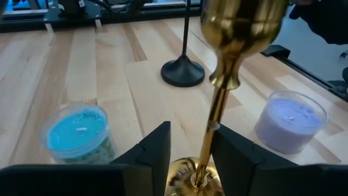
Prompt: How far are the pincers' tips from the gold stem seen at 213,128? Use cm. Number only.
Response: 2.5

